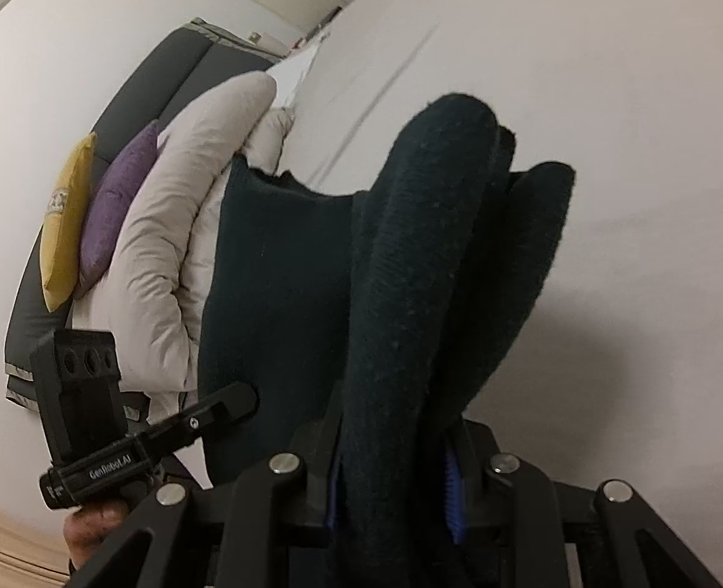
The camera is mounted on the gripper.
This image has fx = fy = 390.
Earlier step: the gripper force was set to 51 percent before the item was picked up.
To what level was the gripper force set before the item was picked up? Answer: The gripper force was set to 51 percent.
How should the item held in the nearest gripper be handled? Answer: Grip it firmly, without pulling hard
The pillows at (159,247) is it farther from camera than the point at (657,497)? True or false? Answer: true
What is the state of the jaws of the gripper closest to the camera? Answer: The jaws are closed around a piece of dark fabric.
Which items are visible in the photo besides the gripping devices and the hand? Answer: Dark cloth, bed, cushions and bedding
